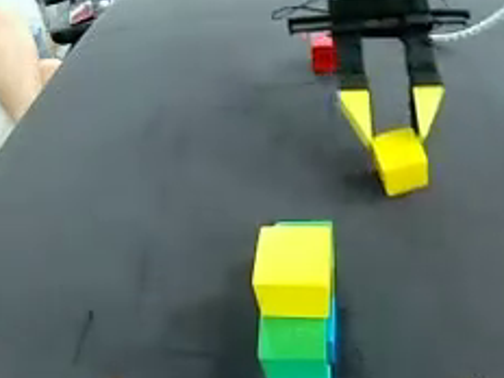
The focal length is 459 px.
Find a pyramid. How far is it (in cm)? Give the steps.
Pixel: (296, 326)
Edges: (257, 329), (335, 329)
Apparent size = 335 - 257 = 78 px
True size ~ 3.5 cm
Depth = focal length * true size / apparent size = 459 * 3.5 / 78 = 20.6 cm
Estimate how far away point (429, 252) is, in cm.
29.2
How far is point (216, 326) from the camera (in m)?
0.27
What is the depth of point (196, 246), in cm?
31.2
